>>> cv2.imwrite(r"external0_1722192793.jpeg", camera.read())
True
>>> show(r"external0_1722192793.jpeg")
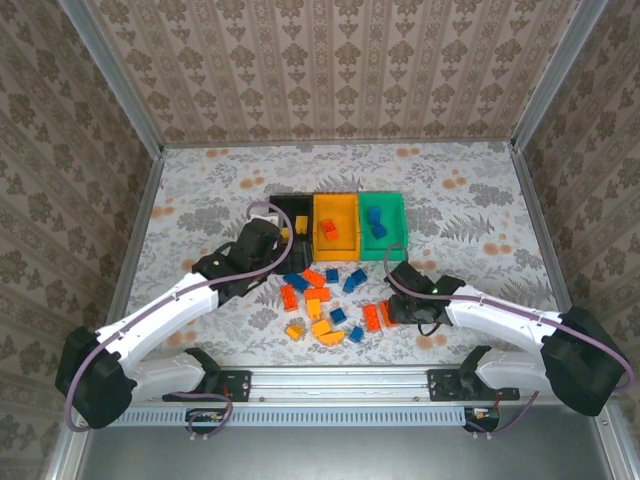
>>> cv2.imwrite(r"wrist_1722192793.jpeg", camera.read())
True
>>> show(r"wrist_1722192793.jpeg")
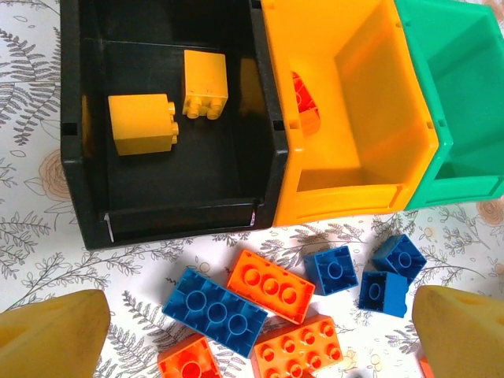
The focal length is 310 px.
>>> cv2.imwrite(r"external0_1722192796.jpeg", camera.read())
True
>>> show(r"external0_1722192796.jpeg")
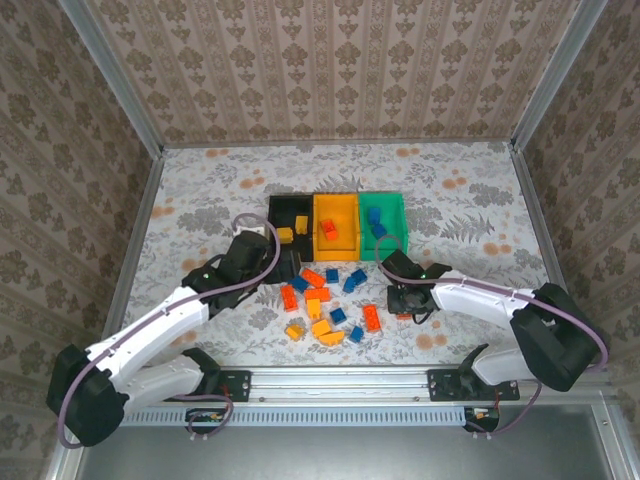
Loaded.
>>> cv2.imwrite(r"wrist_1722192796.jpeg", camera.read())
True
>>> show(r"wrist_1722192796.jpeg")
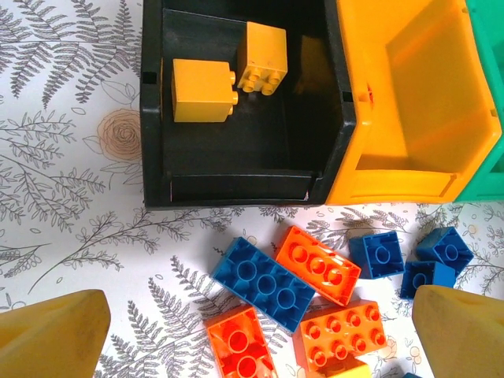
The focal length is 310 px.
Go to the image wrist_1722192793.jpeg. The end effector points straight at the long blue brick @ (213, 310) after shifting 3.0 cm left and 9.1 cm down.
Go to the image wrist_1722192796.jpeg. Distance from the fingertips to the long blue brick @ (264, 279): 11.4 cm.
